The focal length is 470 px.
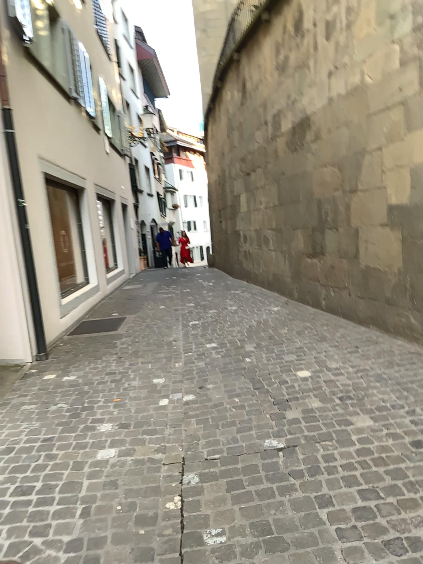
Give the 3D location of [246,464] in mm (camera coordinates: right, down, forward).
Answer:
(182, 947, 2355)

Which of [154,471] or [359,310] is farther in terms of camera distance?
[359,310]

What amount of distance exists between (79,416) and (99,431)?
1.02 ft

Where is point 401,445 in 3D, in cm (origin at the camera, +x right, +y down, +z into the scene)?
(95, 84, 234)

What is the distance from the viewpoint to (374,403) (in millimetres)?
2818

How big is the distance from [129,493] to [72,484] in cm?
32

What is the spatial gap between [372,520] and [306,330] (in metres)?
2.72

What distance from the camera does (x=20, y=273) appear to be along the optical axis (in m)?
4.62

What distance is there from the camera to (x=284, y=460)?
2.34m

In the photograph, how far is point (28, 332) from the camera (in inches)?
182

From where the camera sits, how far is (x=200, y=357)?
4.24m

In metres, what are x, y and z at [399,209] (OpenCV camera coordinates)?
(1.57, -0.55, 3.91)

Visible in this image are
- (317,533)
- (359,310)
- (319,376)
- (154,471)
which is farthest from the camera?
(359,310)

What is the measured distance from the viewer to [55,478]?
2412mm

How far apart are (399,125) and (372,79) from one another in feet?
1.91

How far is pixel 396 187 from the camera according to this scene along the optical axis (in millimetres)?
3906

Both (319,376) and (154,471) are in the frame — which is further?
(319,376)

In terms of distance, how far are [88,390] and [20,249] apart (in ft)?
5.93

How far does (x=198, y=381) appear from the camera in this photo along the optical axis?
12.0ft

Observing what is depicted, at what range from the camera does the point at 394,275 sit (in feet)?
13.3

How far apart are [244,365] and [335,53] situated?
10.7ft

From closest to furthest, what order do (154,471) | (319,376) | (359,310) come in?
(154,471) → (319,376) → (359,310)

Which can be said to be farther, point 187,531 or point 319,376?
point 319,376
